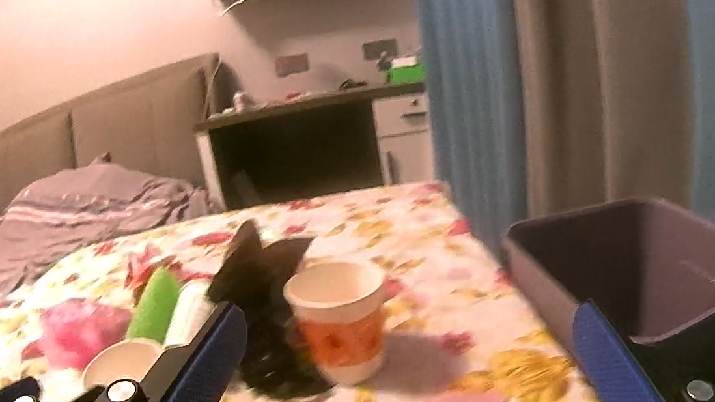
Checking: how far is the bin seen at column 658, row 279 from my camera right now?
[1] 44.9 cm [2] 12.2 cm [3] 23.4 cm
[1]
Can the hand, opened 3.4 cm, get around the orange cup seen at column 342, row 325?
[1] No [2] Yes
[1]
